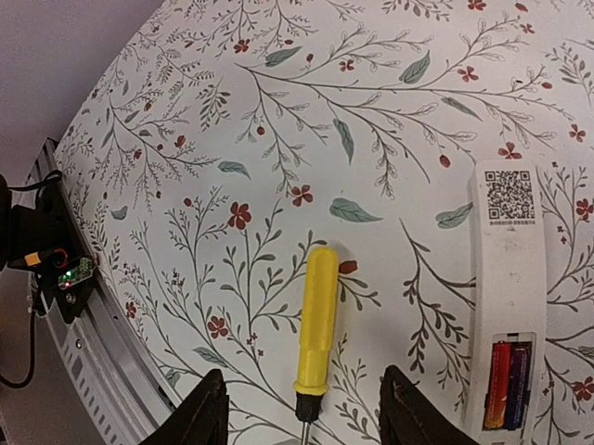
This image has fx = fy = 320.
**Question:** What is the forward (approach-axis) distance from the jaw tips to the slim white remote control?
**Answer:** 4.2 centimeters.

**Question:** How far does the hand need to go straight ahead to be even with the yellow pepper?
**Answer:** This photo doesn't show any yellow pepper.

